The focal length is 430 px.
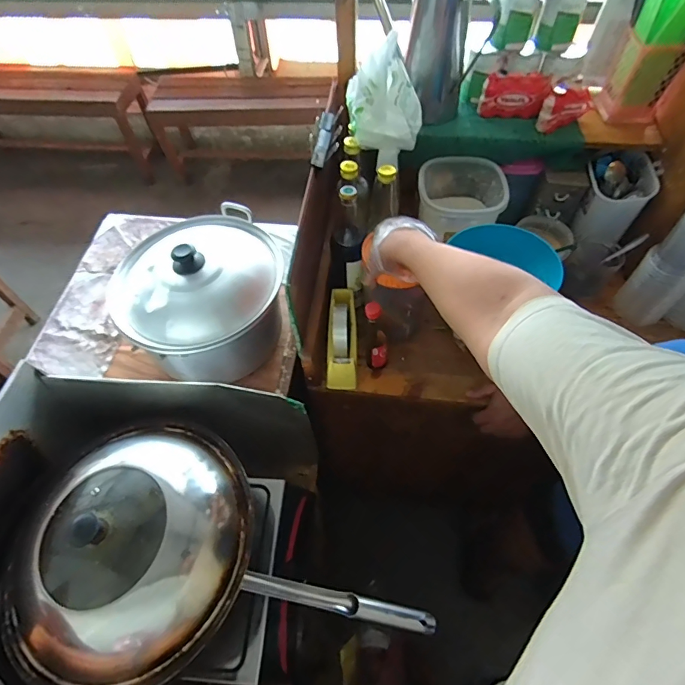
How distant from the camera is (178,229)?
0.868m

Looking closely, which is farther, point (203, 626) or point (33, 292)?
point (33, 292)

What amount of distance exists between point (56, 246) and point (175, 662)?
92.57 inches

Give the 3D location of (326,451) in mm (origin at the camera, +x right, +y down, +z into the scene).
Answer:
(-45, 307, 1222)

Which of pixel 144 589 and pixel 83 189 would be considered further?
pixel 83 189

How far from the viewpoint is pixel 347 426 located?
1206mm

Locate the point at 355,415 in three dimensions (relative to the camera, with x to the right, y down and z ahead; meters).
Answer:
(0.037, 0.200, 1.197)

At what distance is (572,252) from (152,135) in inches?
90.50

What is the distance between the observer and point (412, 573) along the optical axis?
1181mm

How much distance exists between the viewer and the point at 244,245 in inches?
33.62

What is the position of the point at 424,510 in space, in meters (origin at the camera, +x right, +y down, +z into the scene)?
(0.229, 0.467, 1.209)

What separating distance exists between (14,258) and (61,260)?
0.206 meters

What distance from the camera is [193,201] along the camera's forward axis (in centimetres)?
250.4

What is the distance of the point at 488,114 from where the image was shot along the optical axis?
0.902 m

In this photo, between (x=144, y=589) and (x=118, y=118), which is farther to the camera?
(x=118, y=118)

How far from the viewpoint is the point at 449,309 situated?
0.488m

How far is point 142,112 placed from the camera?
2.309 metres

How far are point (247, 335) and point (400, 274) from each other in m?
0.357

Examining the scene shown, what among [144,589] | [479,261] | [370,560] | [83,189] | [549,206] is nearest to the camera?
[479,261]

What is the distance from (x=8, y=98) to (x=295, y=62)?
57.11 inches

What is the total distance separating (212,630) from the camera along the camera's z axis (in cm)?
50.2

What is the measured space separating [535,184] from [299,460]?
0.743 metres

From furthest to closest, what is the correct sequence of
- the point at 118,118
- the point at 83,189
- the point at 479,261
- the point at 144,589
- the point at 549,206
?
1. the point at 83,189
2. the point at 118,118
3. the point at 549,206
4. the point at 144,589
5. the point at 479,261
